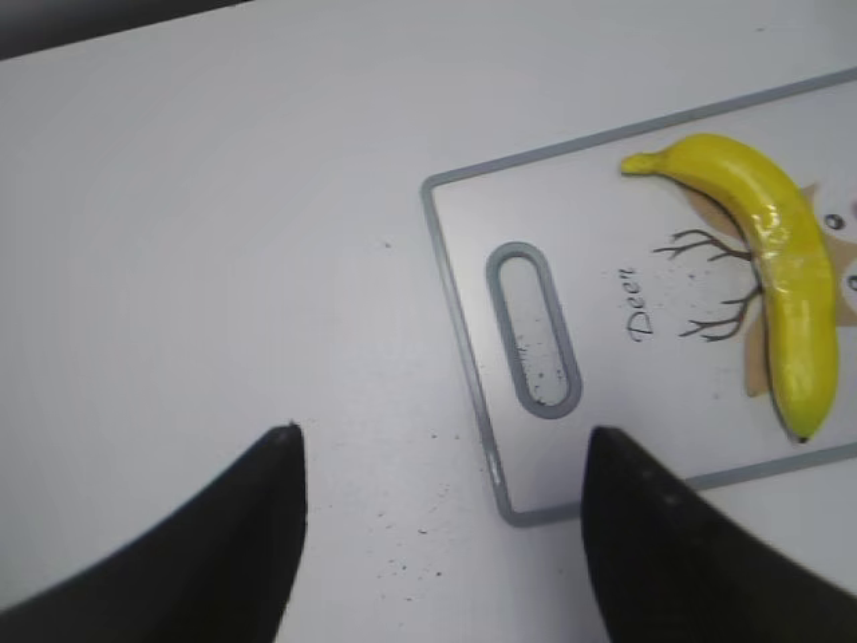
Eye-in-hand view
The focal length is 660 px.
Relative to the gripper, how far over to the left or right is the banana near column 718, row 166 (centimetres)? right: 16.2 centimetres
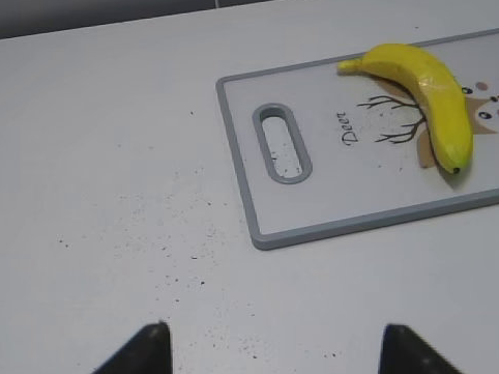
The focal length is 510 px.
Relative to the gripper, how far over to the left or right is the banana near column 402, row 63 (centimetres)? right: 12.6 centimetres
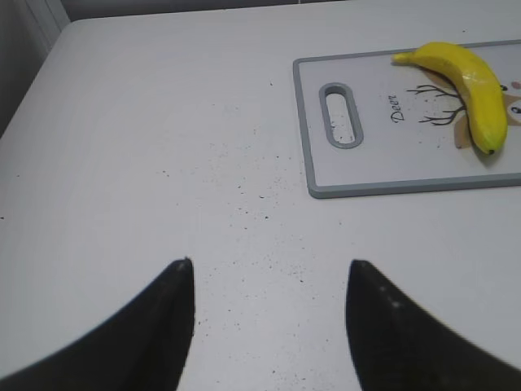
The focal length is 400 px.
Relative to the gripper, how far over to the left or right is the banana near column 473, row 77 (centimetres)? right: 22.3 centimetres
